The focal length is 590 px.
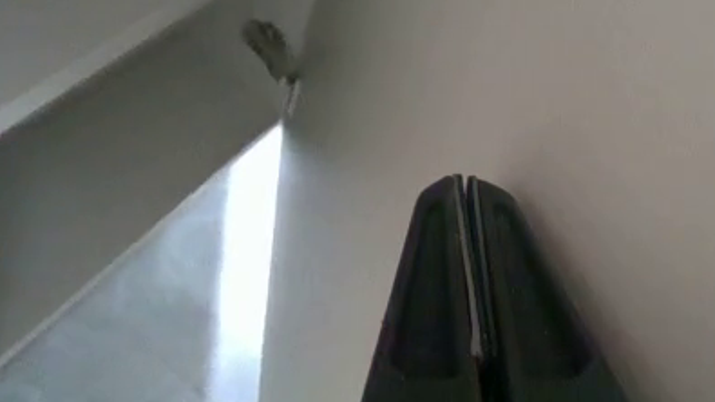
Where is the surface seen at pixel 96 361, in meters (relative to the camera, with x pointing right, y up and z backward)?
(-0.272, -0.169, -0.639)

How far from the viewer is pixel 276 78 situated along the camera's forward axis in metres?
0.59

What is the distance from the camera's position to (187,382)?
65.9 cm

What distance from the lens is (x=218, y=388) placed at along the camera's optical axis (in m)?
0.68

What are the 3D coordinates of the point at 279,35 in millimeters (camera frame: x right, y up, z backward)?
(-71, 154, -566)

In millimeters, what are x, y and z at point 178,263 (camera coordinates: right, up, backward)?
(-207, -74, -710)

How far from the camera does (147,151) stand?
57.5 cm

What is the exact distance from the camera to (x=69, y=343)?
636mm

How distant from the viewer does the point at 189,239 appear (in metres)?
0.72

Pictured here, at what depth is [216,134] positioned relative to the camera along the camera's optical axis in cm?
59.8

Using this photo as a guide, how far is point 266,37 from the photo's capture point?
566 mm

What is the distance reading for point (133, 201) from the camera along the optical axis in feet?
1.82
